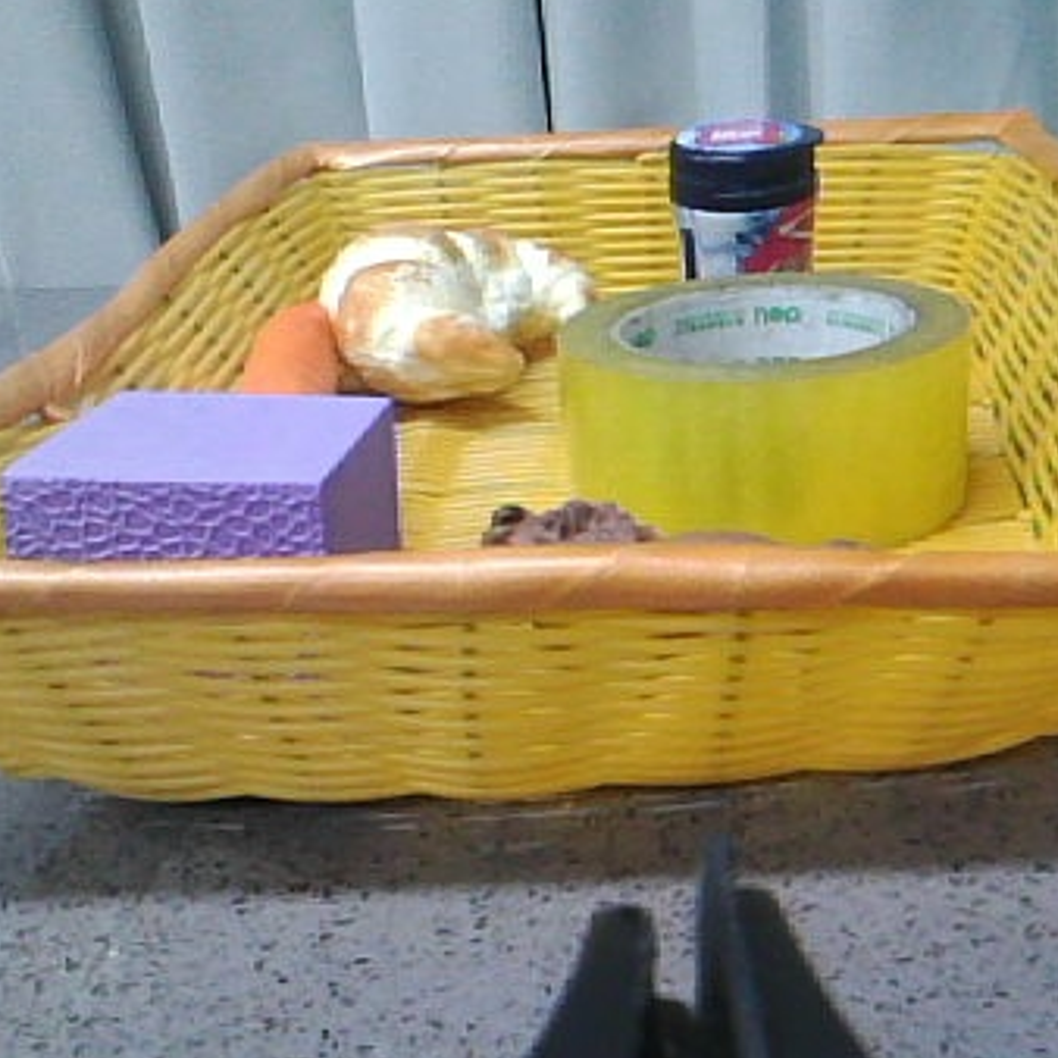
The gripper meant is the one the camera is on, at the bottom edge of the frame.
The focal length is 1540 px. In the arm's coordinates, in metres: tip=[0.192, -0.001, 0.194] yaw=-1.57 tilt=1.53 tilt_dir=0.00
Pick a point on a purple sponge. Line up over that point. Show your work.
Purple sponge: pixel (205, 480)
Where the gripper would land: below the image
Offset right in the image ≈ -0.087 m
Offset up in the image ≈ 0.171 m
Image right, in the arm's axes = (cos(yaw), sin(yaw)) = (cos(-1.57), sin(-1.57)) = (0.001, -1.000)
Image up, in the arm's axes = (-sin(yaw), cos(yaw)) = (1.000, 0.001)
Move = offset right × image right + offset up × image up = -0.087 × (0.001, -1.000) + 0.171 × (1.000, 0.001) = (0.171, 0.087) m
New position = tip + move = (0.192, -0.001) + (0.171, 0.087) = (0.363, 0.086) m
Distance to move = √(0.171² + 0.087²) = 0.192 m
Lined up before the move (within 0.02 m)? 0.192 ≥ 0.02, so no
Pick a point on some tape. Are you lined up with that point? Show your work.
Tape: pixel (765, 402)
Where the gripper would land: below the image
Offset right in the image ≈ 0.018 m
Offset up in the image ≈ 0.260 m
Image right, in the arm's axes = (cos(yaw), sin(yaw)) = (cos(-1.57), sin(-1.57)) = (0.001, -1.000)
Image up, in the arm's axes = (-sin(yaw), cos(yaw)) = (1.000, 0.001)
Move = offset right × image right + offset up × image up = 0.018 × (0.001, -1.000) + 0.260 × (1.000, 0.001) = (0.260, -0.018) m
New position = tip + move = (0.192, -0.001) + (0.260, -0.018) = (0.452, -0.019) m
Distance to move = √(0.260² + (-0.018)²) = 0.261 m
Lined up (within 0.02 m)? 0.261 ≥ 0.02, so no
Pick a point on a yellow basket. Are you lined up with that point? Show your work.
Yellow basket: pixel (611, 680)
Where the gripper would land: below the image
Offset right in the image ≈ -0.016 m
Offset up in the image ≈ 0.143 m
Image right, in the arm's axes = (cos(yaw), sin(yaw)) = (cos(-1.57), sin(-1.57)) = (0.001, -1.000)
Image up, in the arm's axes = (-sin(yaw), cos(yaw)) = (1.000, 0.001)
Move = offset right × image right + offset up × image up = -0.016 × (0.001, -1.000) + 0.143 × (1.000, 0.001) = (0.143, 0.016) m
New position = tip + move = (0.192, -0.001) + (0.143, 0.016) = (0.335, 0.015) m
Distance to move = √(0.143² + 0.016²) = 0.144 m
Lined up (within 0.02 m)? 0.144 ≥ 0.02, so no
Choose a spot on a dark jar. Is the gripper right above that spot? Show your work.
Dark jar: pixel (749, 195)
Where the gripper would land: below the image
Offset right in the image ≈ 0.023 m
Offset up in the image ≈ 0.394 m
Image right, in the arm's axes = (cos(yaw), sin(yaw)) = (cos(-1.57), sin(-1.57)) = (0.001, -1.000)
Image up, in the arm's axes = (-sin(yaw), cos(yaw)) = (1.000, 0.001)
Move = offset right × image right + offset up × image up = 0.023 × (0.001, -1.000) + 0.394 × (1.000, 0.001) = (0.394, -0.023) m
New position = tip + move = (0.192, -0.001) + (0.394, -0.023) = (0.586, -0.024) m
Distance to move = √(0.394² + (-0.023)²) = 0.395 m
Lined up (within 0.02 m)? 0.395 ≥ 0.02, so no
